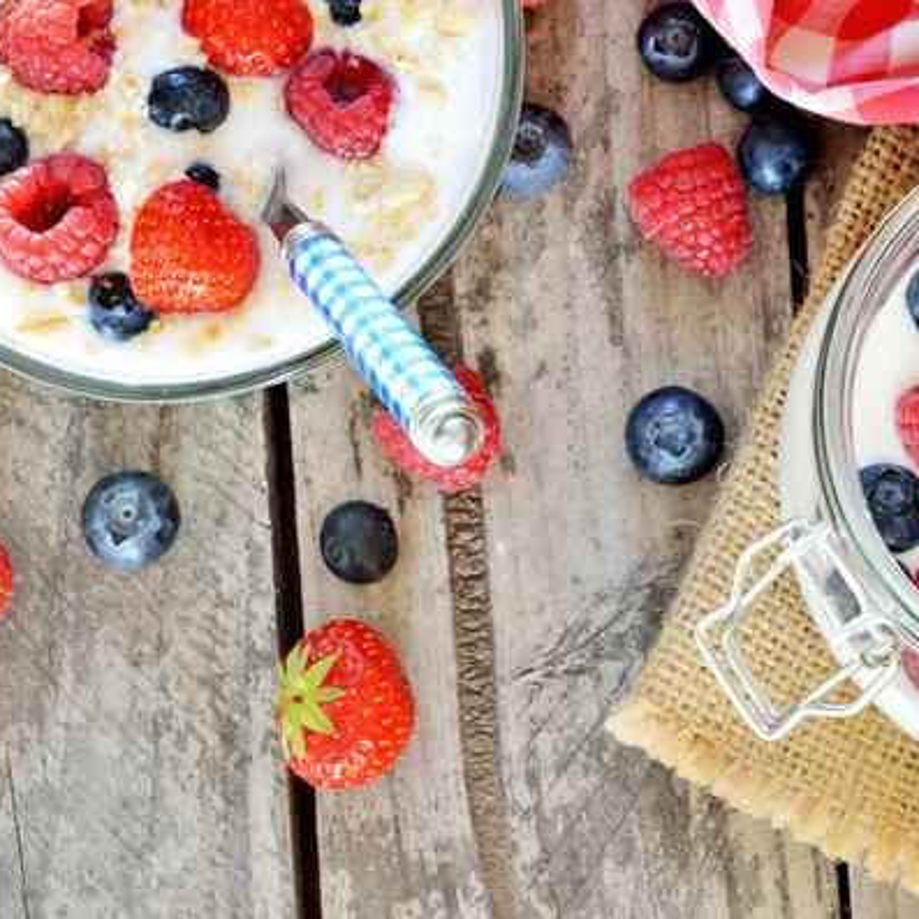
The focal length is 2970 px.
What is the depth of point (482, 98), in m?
0.447
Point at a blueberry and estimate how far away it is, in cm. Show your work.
Location: (130, 519)
Edge pixels: (84, 538), (177, 503)
Size in pixels = sqrt((177 - 84)**2 + (538 - 503)**2) = 99 px
Physical size ~ 1.6 cm
Distance = focal length * physical size / size in pixels = 2970 * 1.6 / 99 = 48.0 cm
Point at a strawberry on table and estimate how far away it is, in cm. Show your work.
Location: (343, 707)
Edge pixels: (343, 788), (346, 621)
Size in pixels = sqrt((346 - 343)**2 + (788 - 621)**2) = 167 px
Physical size ~ 2.6 cm
Distance = focal length * physical size / size in pixels = 2970 * 2.6 / 167 = 46.2 cm
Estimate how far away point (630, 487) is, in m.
0.478
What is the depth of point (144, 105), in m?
0.438
